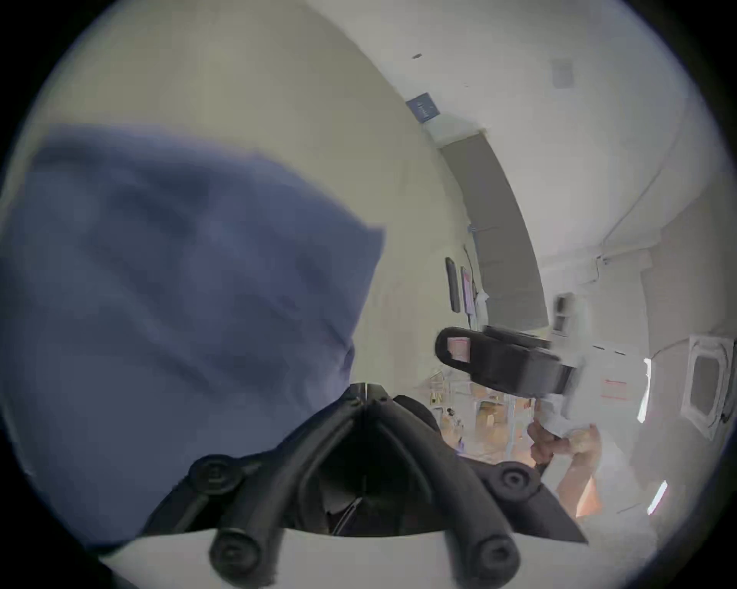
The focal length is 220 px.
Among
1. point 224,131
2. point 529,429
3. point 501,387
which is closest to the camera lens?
point 224,131

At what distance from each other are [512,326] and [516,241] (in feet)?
1.236

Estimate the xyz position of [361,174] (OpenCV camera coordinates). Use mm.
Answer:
(-9, -158, 257)

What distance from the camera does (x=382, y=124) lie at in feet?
1.188

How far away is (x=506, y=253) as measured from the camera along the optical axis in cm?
83.2

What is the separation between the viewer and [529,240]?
0.775 meters

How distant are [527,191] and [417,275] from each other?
207.0 cm

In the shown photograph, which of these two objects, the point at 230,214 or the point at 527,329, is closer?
the point at 230,214

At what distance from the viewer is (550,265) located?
121.15 inches

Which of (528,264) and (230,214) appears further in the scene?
(528,264)

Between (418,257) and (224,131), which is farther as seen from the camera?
(418,257)

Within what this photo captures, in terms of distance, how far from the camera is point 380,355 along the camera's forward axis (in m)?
0.235

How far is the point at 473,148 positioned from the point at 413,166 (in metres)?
0.859

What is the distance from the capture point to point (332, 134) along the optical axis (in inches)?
8.42

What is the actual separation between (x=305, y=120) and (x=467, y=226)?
863mm

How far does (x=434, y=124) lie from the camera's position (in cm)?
97.6

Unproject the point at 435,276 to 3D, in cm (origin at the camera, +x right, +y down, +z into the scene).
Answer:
(14.0, -4.0, 44.0)

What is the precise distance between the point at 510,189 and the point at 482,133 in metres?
0.443

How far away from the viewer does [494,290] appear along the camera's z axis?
849 mm

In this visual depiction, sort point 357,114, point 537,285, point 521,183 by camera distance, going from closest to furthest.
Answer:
point 357,114 < point 537,285 < point 521,183

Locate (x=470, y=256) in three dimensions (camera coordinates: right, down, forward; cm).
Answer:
(41.6, -16.0, 82.2)

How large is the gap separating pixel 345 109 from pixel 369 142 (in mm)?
68

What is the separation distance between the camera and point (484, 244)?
0.887m
